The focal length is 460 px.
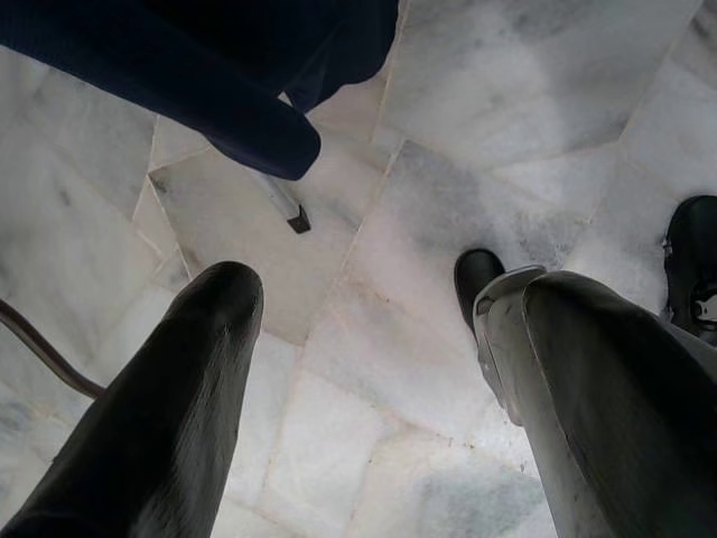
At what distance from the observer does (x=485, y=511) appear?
2.054 feet

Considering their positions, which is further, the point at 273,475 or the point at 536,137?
the point at 273,475

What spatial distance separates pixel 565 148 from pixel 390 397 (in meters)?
0.395

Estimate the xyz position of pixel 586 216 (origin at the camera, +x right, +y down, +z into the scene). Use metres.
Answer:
(0.280, -0.064, 0.565)

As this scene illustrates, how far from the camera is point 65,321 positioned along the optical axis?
704 mm

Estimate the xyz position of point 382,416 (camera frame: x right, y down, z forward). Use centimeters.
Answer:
(2.9, 20.7, 63.5)

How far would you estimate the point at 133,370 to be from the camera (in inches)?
2.43

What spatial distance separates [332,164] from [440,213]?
0.514 feet

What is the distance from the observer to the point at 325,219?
0.613 meters

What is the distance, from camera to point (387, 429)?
63.6 centimetres

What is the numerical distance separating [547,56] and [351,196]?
0.965ft

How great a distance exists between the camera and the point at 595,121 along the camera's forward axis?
0.551 m

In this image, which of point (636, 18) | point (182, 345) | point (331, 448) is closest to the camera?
point (182, 345)

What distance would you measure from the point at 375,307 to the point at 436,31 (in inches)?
14.12

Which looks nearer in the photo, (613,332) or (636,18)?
(613,332)

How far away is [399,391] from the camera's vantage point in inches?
24.68

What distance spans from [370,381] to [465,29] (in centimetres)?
47.2

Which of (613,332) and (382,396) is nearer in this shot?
(613,332)

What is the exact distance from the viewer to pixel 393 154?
589mm

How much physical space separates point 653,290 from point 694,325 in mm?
57

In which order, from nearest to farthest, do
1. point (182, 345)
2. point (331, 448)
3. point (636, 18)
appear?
point (182, 345), point (636, 18), point (331, 448)

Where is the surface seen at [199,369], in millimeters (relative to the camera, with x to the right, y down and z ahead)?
(-23, 14, 64)

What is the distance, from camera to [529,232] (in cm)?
57.8
